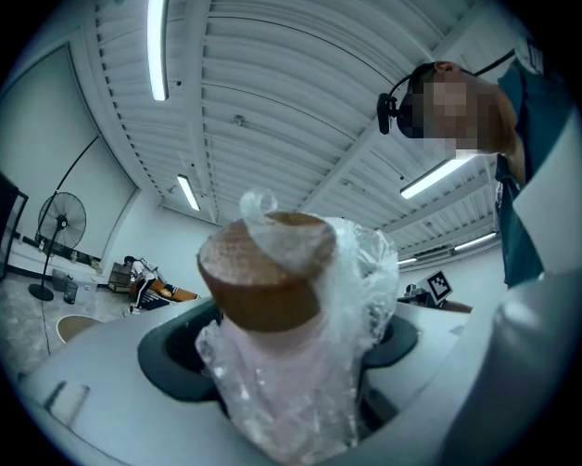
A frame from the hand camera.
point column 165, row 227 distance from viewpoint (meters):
3.32
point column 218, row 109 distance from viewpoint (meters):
1.21
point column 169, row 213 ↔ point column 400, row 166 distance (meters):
5.66
